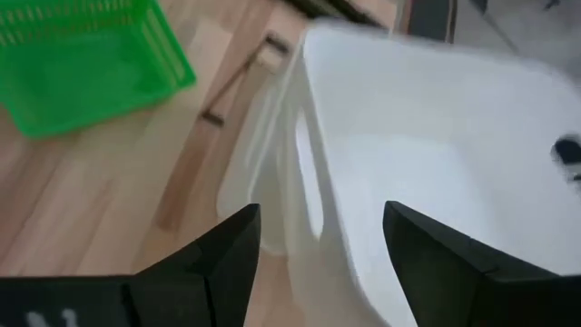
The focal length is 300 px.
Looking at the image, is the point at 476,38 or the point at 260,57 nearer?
the point at 260,57

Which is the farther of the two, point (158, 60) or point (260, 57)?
point (260, 57)

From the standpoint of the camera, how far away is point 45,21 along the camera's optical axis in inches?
10.79

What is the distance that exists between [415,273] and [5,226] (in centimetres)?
33.8

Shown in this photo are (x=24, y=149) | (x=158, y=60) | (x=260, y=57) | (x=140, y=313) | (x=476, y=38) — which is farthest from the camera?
(x=476, y=38)

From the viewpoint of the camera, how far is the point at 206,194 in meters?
0.36

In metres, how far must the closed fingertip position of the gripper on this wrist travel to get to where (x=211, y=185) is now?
0.28

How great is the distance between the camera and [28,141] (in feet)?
0.90

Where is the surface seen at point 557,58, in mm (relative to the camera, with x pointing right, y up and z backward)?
(2621, 1044, -2859)

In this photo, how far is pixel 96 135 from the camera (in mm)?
305

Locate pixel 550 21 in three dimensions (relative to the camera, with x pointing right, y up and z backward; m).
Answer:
(2.594, 1.435, -2.912)

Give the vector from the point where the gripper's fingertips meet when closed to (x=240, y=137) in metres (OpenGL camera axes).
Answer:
(-0.079, 0.055, -0.283)

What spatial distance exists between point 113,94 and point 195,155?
0.11m

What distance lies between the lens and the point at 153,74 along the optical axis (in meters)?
0.34

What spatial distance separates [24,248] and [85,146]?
0.10m

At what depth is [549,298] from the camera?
44mm

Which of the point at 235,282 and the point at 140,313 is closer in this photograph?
the point at 140,313

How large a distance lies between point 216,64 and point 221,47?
0.085 ft

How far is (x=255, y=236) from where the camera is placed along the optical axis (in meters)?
0.10

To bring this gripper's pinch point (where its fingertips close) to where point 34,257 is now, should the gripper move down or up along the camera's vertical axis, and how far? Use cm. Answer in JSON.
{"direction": "down", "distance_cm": 6.6}

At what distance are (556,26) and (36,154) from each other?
418.6 centimetres

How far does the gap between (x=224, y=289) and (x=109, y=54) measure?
13.67 inches

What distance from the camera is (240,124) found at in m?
0.40

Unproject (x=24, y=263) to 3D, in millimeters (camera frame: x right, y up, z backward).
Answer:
(-239, -89, -261)

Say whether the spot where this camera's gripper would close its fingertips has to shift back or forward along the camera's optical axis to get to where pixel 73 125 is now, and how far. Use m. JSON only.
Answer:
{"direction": "forward", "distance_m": 0.149}

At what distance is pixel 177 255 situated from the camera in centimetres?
6.5

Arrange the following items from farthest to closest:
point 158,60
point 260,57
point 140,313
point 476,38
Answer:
point 476,38 > point 260,57 > point 158,60 > point 140,313
